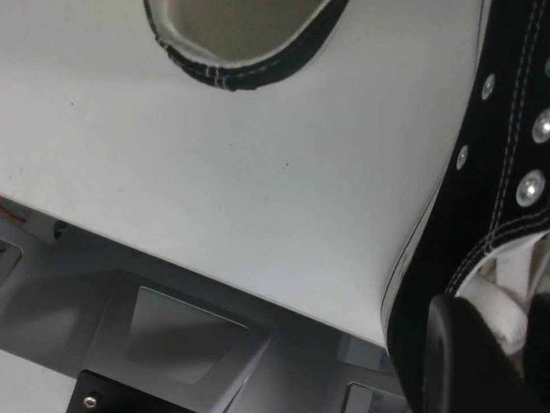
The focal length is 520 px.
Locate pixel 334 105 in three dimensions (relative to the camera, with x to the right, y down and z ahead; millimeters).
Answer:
(26, -43, 222)

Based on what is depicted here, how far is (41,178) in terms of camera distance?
24.4 cm

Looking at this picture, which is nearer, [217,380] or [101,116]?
[101,116]

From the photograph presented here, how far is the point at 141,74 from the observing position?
0.224m

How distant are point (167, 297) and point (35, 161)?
0.805ft

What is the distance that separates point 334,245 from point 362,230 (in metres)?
0.015

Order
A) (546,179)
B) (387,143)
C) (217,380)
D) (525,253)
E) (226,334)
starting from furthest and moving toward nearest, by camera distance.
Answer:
(226,334)
(217,380)
(387,143)
(525,253)
(546,179)

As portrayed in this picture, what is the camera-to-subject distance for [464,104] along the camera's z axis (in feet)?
0.713

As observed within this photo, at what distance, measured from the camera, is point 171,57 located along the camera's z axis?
14.2 cm

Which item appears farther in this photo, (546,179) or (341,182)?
(341,182)

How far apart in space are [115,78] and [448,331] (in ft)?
0.601

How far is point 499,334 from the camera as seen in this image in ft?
0.659

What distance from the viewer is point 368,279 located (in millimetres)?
247

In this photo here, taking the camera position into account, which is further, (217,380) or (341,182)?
(217,380)

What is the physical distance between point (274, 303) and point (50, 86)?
5.61 inches

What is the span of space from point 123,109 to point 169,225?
0.187ft

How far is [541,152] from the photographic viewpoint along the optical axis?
0.502 ft

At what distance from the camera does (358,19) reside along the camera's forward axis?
21.0cm

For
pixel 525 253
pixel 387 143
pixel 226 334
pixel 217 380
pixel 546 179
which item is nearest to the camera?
pixel 546 179

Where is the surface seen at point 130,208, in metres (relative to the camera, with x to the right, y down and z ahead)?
(-0.068, 0.001, 0.245)

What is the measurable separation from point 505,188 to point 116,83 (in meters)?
0.161

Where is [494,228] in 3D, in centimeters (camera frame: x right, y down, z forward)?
(7.2, 0.7, 17.1)

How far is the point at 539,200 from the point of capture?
0.503ft
